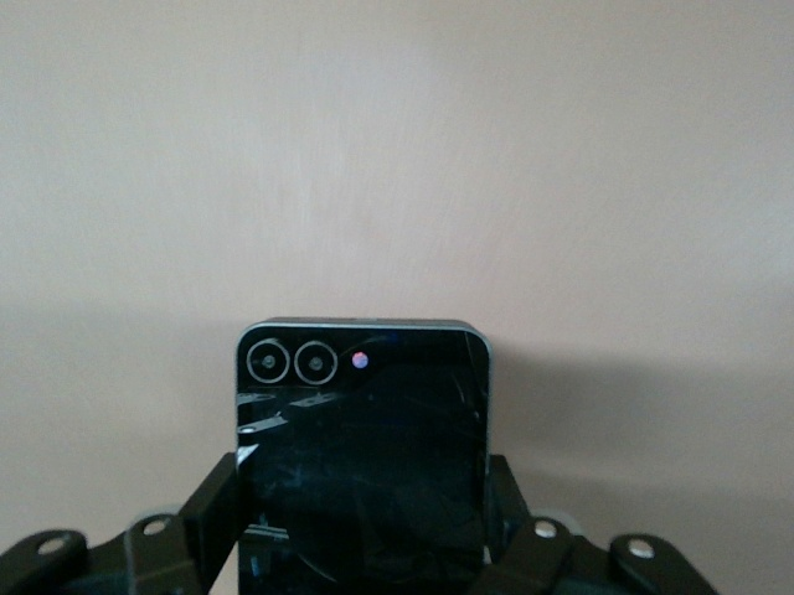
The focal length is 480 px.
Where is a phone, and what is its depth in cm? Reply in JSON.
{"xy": [362, 414], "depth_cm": 13.8}
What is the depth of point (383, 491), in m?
0.137
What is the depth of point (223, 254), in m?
0.182
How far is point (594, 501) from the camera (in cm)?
17.4
